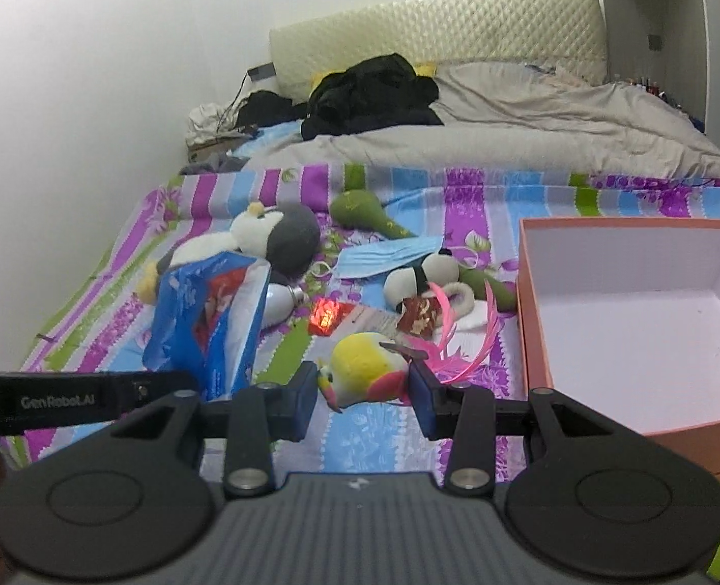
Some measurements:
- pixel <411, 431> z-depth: 370 millimetres
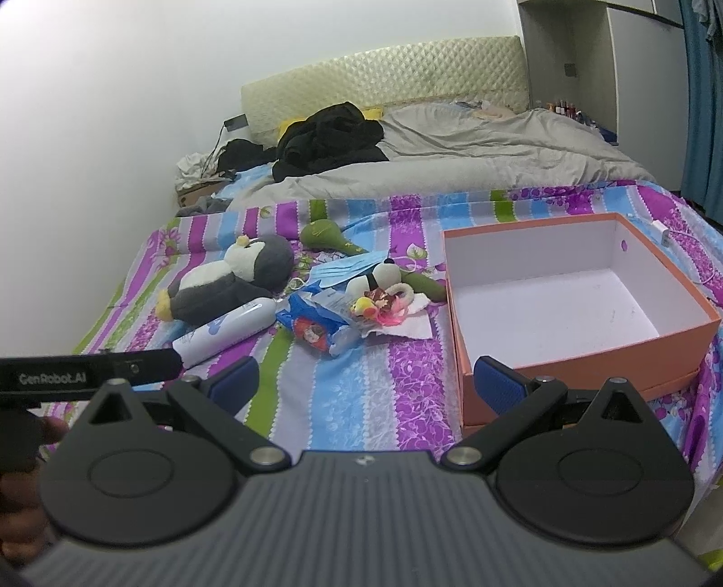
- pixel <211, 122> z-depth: 2050 millimetres
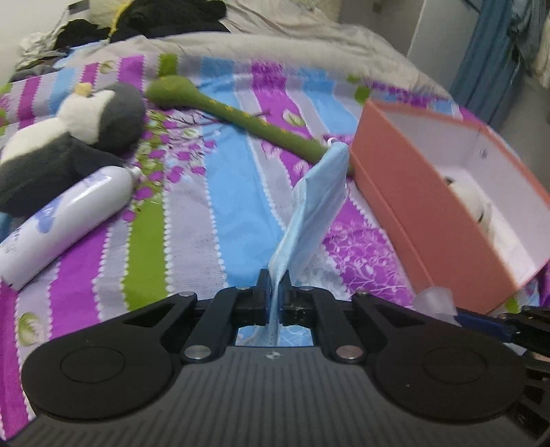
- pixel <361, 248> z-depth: 284 millimetres
